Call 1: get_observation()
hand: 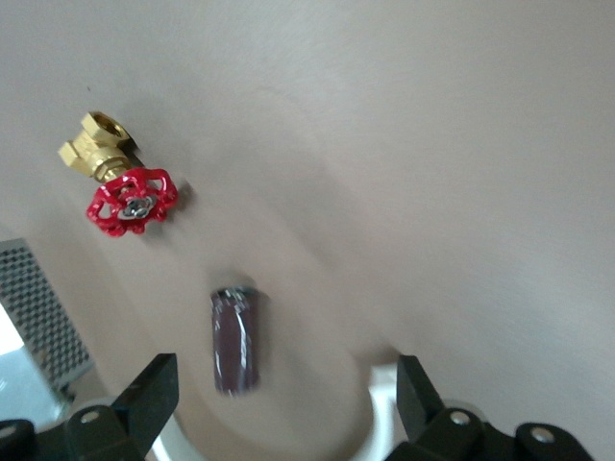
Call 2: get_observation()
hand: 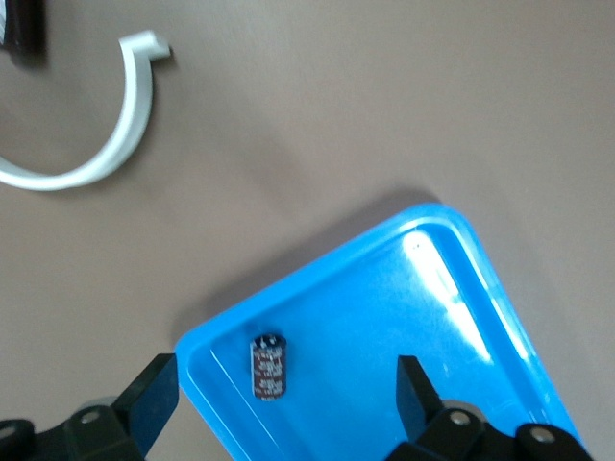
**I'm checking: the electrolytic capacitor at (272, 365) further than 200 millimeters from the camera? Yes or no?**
Yes.

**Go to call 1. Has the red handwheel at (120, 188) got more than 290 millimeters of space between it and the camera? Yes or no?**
No.

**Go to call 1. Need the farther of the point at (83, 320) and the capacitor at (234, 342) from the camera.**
The point at (83, 320) sits farther back.

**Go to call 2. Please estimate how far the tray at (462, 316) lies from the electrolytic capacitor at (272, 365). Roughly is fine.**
Straight line: 165 millimeters.

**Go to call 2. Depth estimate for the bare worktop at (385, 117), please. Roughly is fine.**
287 millimeters from the camera.

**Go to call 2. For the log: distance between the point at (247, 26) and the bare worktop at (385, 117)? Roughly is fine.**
Estimated: 124 millimeters.

